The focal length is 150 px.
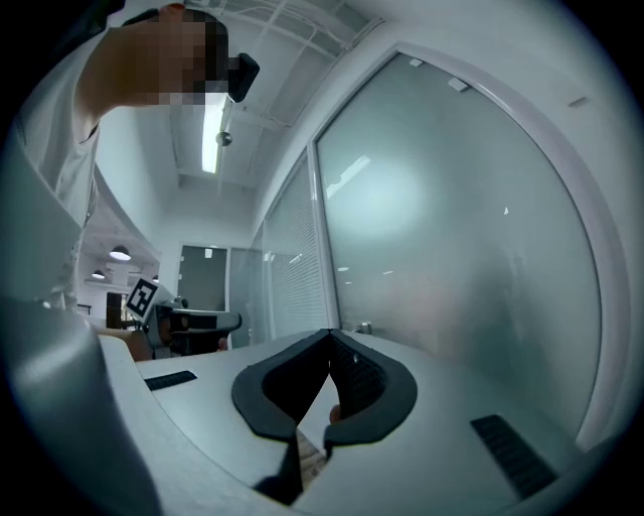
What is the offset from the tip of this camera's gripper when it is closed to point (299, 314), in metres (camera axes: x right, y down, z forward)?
(-0.166, 0.334, 0.844)

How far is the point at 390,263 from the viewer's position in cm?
50.3

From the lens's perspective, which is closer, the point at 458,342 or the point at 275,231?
the point at 458,342

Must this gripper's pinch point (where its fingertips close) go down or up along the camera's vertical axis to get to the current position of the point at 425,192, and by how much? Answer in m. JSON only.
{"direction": "up", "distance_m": 0.251}

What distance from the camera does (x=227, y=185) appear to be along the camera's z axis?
2731mm

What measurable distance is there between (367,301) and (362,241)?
244mm

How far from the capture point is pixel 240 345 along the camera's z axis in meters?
2.127

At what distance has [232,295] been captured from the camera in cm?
232.1

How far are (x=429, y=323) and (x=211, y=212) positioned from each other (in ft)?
11.097

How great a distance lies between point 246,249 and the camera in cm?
265.5

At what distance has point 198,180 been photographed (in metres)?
2.397

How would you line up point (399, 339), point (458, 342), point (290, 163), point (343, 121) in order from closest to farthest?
1. point (458, 342)
2. point (399, 339)
3. point (343, 121)
4. point (290, 163)

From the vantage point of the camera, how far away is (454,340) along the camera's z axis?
1.011 feet

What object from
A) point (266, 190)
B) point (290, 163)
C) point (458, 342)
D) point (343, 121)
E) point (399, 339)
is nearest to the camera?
point (458, 342)

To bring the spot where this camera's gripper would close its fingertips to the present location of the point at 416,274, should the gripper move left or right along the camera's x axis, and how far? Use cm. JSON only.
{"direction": "right", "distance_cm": 28.4}

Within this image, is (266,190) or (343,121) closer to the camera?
(343,121)

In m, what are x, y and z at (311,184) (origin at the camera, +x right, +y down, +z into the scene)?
(-0.092, -0.450, 0.915)

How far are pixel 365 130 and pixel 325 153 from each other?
0.351m

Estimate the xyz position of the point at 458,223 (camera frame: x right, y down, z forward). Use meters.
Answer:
(0.359, -0.088, 0.333)

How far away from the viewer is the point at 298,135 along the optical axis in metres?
1.268

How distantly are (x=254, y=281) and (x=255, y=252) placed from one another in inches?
17.43

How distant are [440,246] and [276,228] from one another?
137.1 cm

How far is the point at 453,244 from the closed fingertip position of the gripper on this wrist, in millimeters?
434

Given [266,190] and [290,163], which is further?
[266,190]

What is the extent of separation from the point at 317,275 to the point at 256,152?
2533 mm

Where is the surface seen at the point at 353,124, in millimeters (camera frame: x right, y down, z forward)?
(157, -741, 697)

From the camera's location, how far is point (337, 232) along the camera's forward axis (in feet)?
2.456
